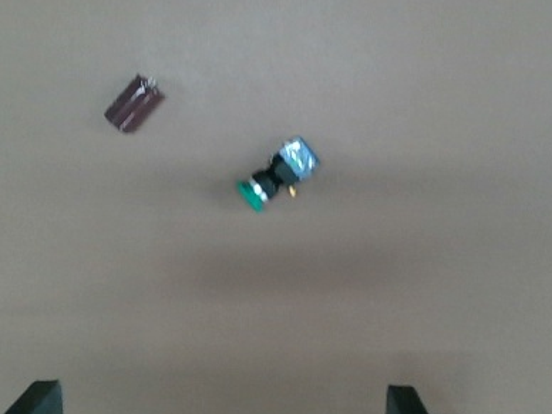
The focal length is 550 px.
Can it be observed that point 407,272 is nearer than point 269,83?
No

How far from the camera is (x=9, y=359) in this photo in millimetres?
577

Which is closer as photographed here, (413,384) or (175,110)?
(175,110)

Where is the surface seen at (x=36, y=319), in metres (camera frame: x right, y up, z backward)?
(-0.250, -0.117, -0.570)

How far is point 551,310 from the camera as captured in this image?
58.2 cm

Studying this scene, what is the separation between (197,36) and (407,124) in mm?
221

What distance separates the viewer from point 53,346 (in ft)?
1.89

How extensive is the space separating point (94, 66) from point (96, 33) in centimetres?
3.1

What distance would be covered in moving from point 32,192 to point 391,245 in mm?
367

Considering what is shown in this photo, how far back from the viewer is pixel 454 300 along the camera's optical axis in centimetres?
57.7

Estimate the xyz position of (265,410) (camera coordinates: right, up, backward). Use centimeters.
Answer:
(-1.2, -21.9, -59.6)

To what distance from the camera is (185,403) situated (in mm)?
592

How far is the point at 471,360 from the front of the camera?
0.59 meters

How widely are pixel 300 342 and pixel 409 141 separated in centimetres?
23.5

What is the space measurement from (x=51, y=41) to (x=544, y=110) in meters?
0.48

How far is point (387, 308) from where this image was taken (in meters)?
0.58

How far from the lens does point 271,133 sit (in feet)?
1.77

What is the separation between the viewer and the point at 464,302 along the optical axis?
22.75 inches

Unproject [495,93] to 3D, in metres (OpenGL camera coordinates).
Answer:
(0.215, 0.111, -0.538)

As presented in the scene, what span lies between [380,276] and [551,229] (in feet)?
0.59

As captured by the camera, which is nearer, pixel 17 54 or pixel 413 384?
pixel 17 54
